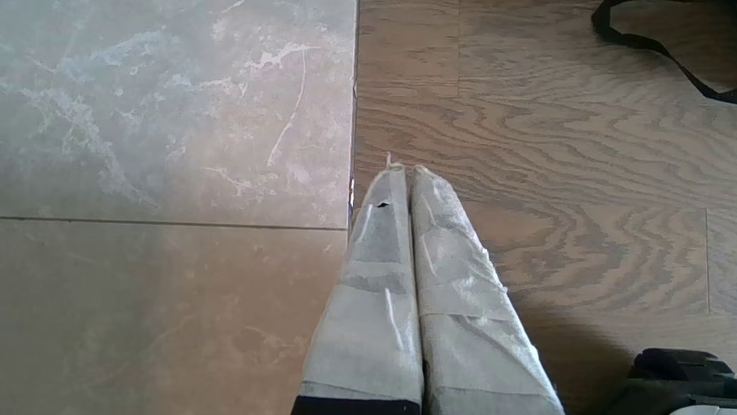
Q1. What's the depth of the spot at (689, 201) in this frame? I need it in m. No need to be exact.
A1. approximately 0.62 m

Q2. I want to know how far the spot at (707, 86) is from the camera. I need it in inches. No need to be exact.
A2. approximately 25 in

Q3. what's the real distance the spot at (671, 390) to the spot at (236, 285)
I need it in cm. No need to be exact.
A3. approximately 45 cm

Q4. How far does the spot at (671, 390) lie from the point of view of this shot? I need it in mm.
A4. approximately 370 mm

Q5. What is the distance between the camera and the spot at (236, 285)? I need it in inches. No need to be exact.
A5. approximately 24 in

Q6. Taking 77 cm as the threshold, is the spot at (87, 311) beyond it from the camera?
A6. no

